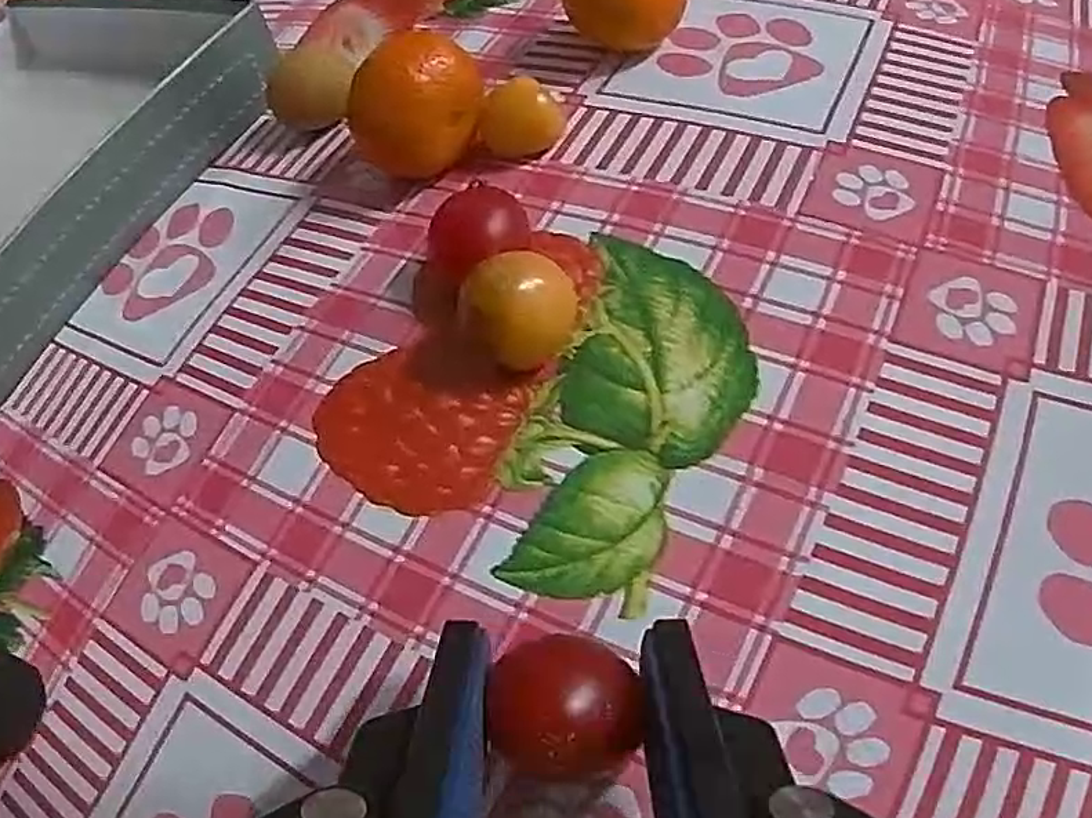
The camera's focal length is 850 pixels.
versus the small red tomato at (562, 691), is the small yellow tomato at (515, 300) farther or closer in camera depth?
farther
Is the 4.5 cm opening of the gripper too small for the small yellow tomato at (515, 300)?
no
